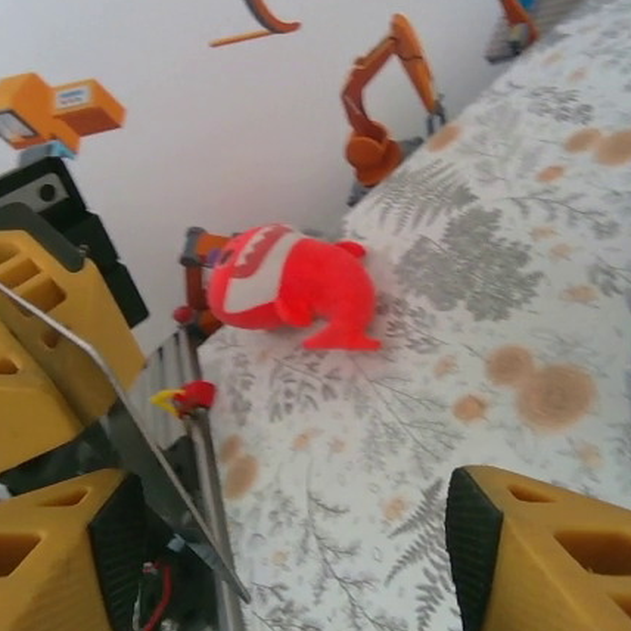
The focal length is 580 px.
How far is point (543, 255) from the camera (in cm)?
43.0
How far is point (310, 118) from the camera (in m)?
0.697
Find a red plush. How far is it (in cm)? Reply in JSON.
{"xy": [292, 286], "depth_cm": 52.5}
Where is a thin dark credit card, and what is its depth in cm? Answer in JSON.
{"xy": [70, 360], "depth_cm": 12.8}
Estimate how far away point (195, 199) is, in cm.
70.2
